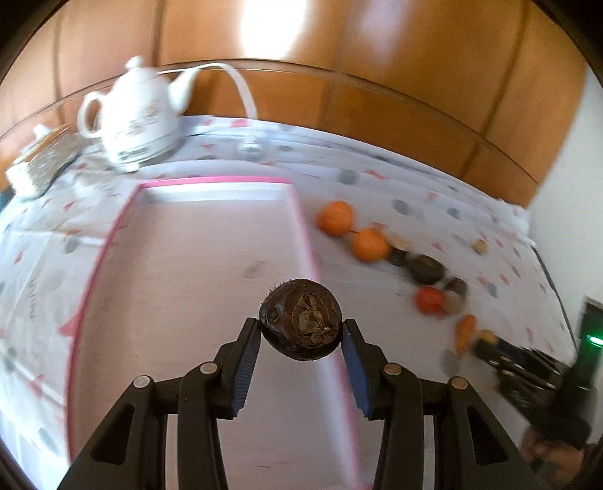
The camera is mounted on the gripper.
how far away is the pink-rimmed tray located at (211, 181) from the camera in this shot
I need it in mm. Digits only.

243

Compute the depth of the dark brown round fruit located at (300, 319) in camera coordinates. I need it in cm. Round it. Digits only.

10

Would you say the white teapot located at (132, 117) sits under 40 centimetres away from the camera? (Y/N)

Y

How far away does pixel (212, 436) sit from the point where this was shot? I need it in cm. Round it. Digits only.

5

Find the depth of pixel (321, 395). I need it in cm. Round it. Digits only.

14

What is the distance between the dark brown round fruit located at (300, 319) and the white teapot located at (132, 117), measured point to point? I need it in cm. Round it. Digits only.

37

